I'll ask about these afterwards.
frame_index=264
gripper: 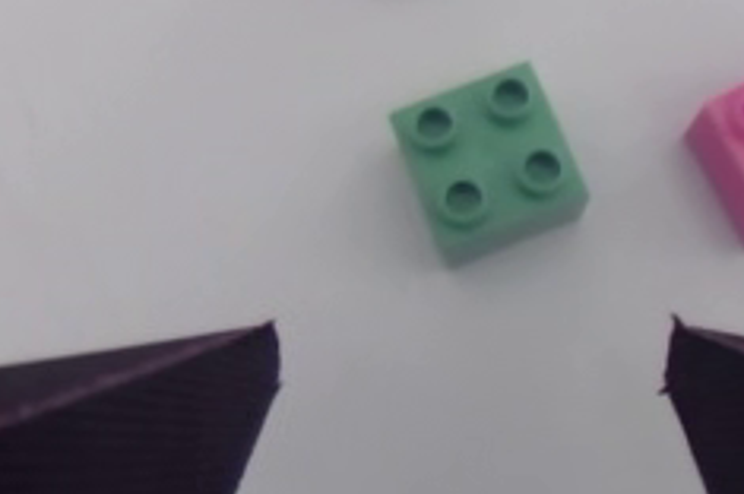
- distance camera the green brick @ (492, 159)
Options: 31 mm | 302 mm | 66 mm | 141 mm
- 141 mm
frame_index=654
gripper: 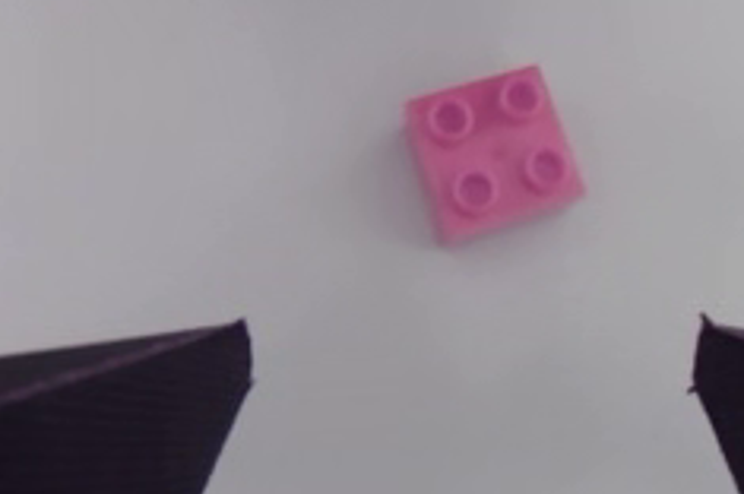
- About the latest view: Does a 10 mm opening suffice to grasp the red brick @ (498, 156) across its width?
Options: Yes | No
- No
